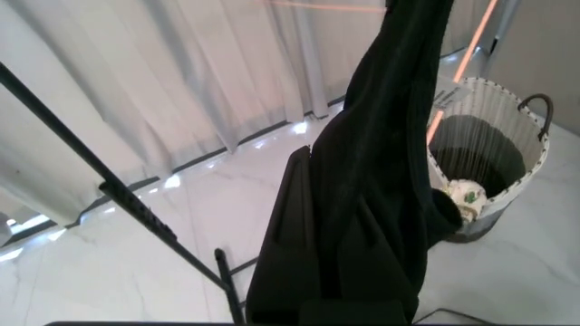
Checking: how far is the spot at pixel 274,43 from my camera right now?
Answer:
1.39 meters
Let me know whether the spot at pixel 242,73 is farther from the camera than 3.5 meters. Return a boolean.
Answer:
False
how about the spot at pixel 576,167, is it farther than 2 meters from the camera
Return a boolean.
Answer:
False
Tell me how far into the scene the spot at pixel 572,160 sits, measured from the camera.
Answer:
1.22 meters
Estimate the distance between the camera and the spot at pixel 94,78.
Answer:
1.22 meters
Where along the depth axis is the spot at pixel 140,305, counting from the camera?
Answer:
1.20 meters
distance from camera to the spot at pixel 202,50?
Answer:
1.32 meters
